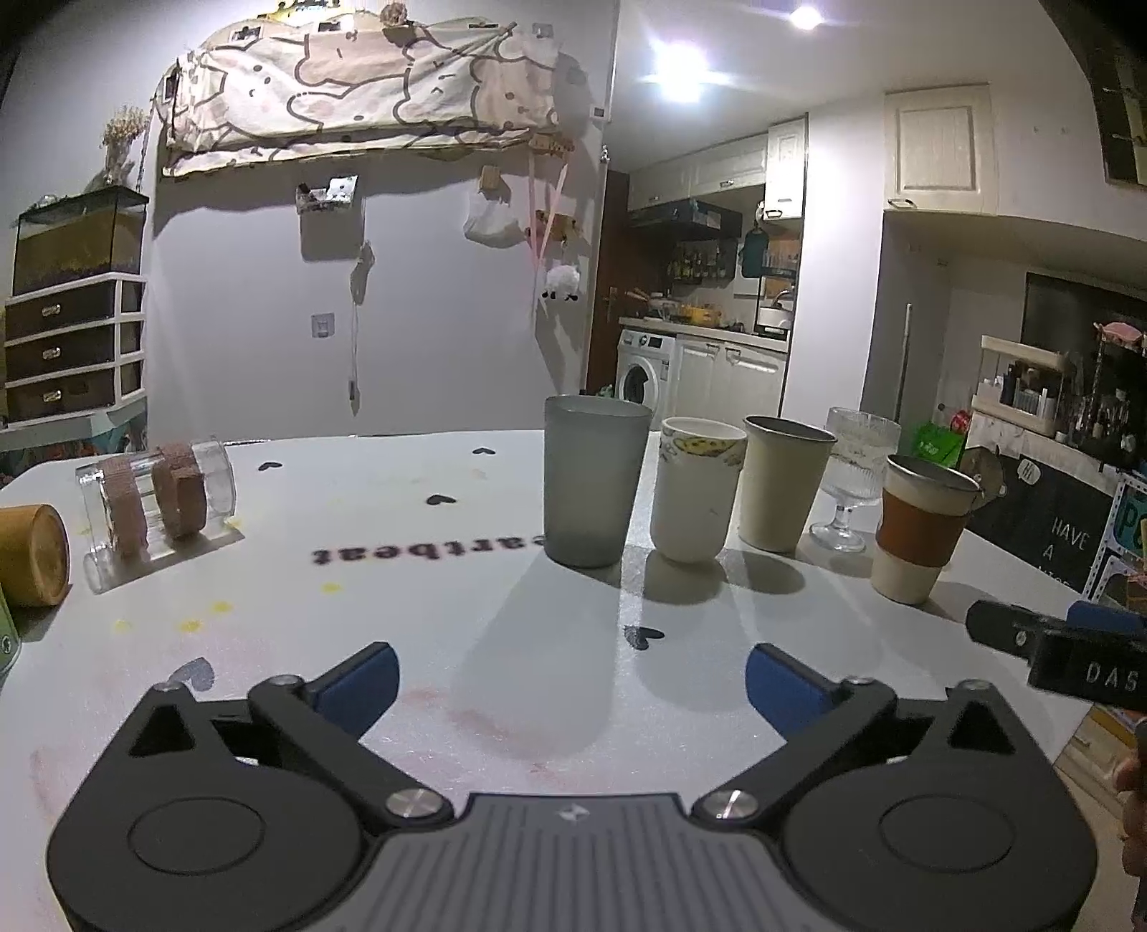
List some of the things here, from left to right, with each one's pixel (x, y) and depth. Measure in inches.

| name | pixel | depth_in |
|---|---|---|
| clear glass cup | [145, 510] | 12.2 |
| white plastic bag | [490, 221] | 44.2 |
| gray frosted cup | [595, 447] | 13.6 |
| white washing machine | [645, 359] | 119.3 |
| drawer cabinet | [667, 182] | 107.2 |
| black range hood | [687, 219] | 105.5 |
| white floral cup | [701, 461] | 14.1 |
| drawer cabinet | [728, 383] | 94.3 |
| drawer cabinet | [738, 164] | 84.8 |
| gray frosted cup | [785, 464] | 15.7 |
| drawer cabinet | [785, 179] | 72.2 |
| clear glass cup | [854, 472] | 16.5 |
| cup with brown sleeve | [927, 505] | 12.7 |

